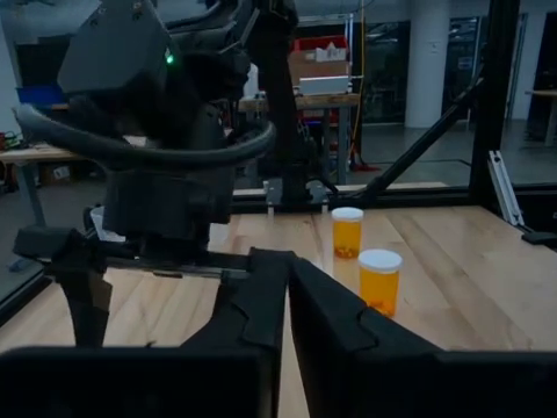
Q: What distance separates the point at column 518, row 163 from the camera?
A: Around 394.0 cm.
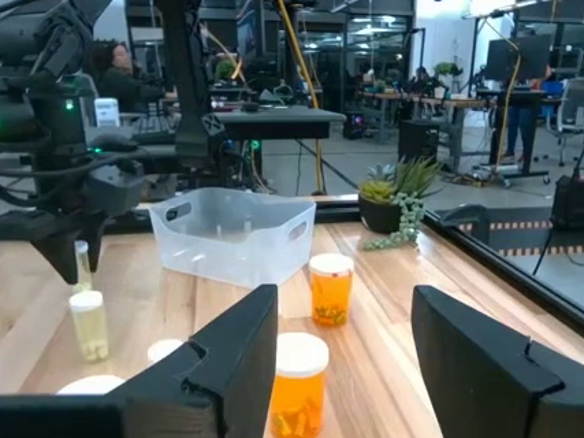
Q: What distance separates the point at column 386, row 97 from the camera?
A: Around 480.2 cm.
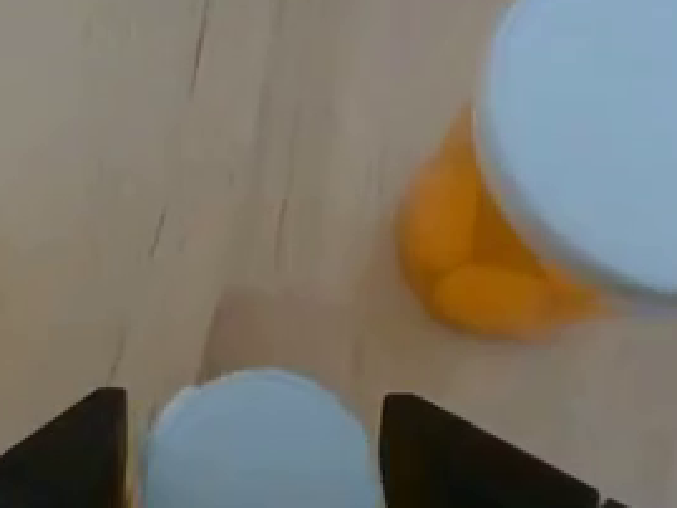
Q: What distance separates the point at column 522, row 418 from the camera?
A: Around 15.7 cm.
